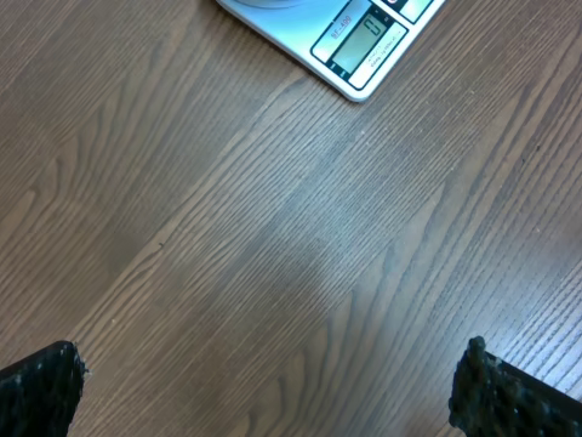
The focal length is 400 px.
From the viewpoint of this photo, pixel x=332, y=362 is 32.8 cm away.
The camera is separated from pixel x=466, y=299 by 32.7 cm.
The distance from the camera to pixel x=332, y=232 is 33.7 cm.
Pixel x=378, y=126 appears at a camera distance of 34.4 cm.
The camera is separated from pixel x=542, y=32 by 34.4 cm.
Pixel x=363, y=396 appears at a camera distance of 32.4 cm.
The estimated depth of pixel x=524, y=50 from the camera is 34.4 cm.
